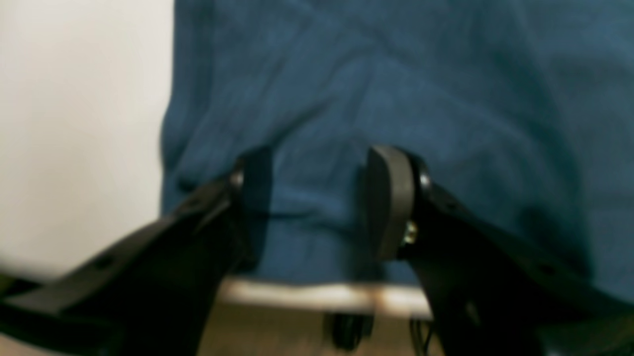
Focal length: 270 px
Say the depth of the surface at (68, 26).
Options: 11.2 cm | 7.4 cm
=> 11.2 cm
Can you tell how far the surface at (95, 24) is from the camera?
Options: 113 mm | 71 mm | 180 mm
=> 113 mm
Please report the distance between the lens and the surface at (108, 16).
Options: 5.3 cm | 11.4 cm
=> 11.4 cm
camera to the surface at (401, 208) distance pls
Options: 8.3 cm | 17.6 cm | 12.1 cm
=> 8.3 cm
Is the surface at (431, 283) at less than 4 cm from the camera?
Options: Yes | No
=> No
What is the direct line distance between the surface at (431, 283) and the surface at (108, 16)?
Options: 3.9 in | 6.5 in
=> 6.5 in
